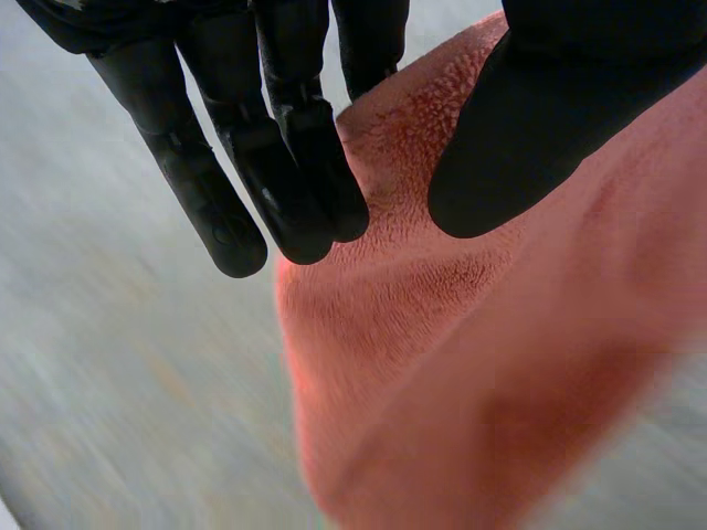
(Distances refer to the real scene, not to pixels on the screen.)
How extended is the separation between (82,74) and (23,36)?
156 millimetres

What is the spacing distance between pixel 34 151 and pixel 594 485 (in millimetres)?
914

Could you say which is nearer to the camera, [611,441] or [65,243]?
[611,441]

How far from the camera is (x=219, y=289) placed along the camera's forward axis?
1.928ft

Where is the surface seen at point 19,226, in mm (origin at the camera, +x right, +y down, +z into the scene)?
(-503, -63, 644)

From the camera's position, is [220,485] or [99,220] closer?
[220,485]

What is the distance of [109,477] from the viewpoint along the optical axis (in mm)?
513

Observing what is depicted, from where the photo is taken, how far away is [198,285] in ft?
1.941

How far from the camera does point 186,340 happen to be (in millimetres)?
566

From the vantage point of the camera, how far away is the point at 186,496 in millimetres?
500

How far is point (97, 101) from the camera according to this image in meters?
0.720

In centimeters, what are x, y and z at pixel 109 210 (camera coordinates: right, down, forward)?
(-36.5, -8.7, 64.3)

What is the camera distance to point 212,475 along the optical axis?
506 mm

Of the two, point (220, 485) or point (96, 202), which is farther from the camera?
point (96, 202)

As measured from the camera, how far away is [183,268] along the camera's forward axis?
0.602 m

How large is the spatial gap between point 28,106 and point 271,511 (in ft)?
2.456

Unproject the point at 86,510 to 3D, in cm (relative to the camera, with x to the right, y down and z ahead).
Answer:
(-31.3, 28.3, 50.2)

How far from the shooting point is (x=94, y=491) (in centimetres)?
50.9

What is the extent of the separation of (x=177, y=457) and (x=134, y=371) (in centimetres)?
12.5

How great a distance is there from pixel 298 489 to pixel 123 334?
0.307 metres

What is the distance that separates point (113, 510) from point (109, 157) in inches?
19.74
